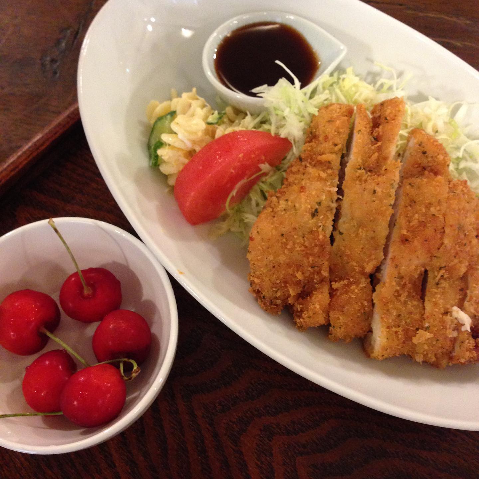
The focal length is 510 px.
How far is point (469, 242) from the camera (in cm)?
19.5
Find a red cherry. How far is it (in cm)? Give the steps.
Pixel: (93, 396)
Edge pixels: (65, 415), (120, 376)
Apparent size = sqrt((120 - 65)**2 + (415 - 376)**2) = 67 px
Real size ~ 2.3 cm
Distance from the camera = focal length * real size / apparent size = 510 * 2.3 / 67 = 17.5 cm
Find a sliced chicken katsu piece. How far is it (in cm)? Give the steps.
Pixel: (363, 216)
Edge pixels: (342, 339), (383, 101)
Apparent size = sqrt((383 - 342)**2 + (339 - 101)**2) = 242 px
Real size ~ 9.7 cm
Distance from the camera = focal length * real size / apparent size = 510 * 9.7 / 242 = 20.4 cm
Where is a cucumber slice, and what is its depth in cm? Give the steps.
Pixel: (156, 136)
Edge pixels: (150, 165), (168, 111)
Apparent size = sqrt((168 - 150)**2 + (165 - 111)**2) = 57 px
Real size ~ 2.7 cm
Distance from the camera = focal length * real size / apparent size = 510 * 2.7 / 57 = 24.2 cm
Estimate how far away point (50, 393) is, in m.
0.177
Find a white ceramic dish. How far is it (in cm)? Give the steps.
Pixel: (302, 25)
Edge pixels: (203, 68), (335, 38)
Apparent size = sqrt((335 - 203)**2 + (68 - 38)**2) = 135 px
Real size ~ 6.7 cm
Distance from the camera = focal length * real size / apparent size = 510 * 6.7 / 135 = 25.3 cm
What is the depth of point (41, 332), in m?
0.190
